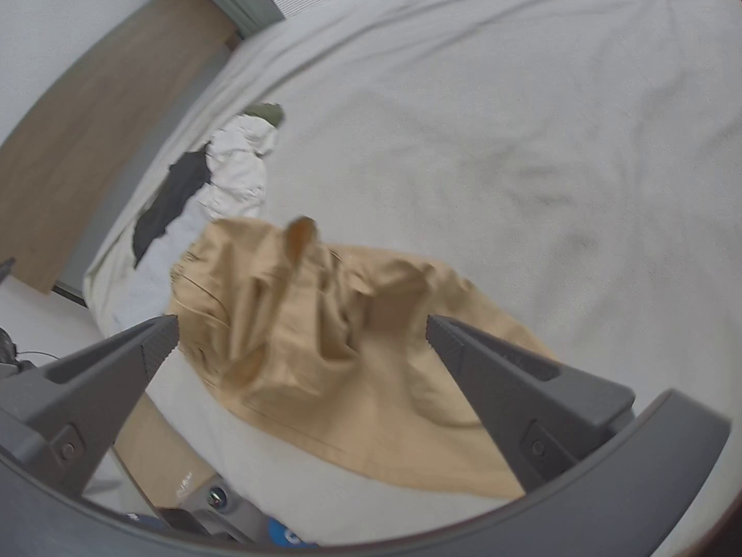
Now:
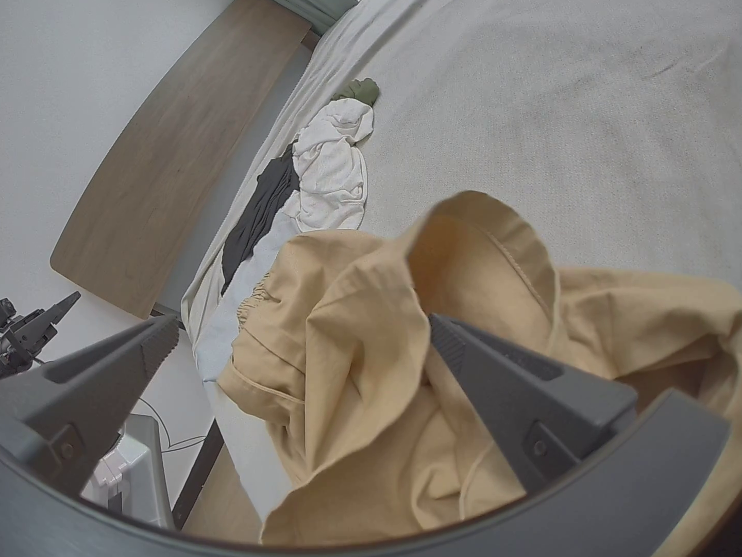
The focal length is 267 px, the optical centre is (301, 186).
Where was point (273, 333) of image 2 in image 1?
[203, 277]
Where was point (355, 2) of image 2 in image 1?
[281, 18]
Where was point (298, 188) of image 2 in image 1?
[209, 182]
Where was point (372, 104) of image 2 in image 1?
[277, 126]
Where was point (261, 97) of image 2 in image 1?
[177, 88]
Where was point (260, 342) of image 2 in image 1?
[196, 283]
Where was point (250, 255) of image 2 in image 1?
[162, 233]
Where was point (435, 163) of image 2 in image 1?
[311, 181]
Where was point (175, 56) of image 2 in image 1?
[102, 30]
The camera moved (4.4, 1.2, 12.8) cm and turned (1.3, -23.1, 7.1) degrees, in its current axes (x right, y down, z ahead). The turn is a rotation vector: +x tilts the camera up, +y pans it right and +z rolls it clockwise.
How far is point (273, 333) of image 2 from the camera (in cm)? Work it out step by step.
Match in image 1: (203, 277)
Lens distortion: too large to triangulate
Estimated depth ≈ 17.9 cm
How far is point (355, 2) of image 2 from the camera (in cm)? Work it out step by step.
Match in image 1: (281, 18)
Lens distortion: too large to triangulate
Estimated depth ≈ 108.0 cm
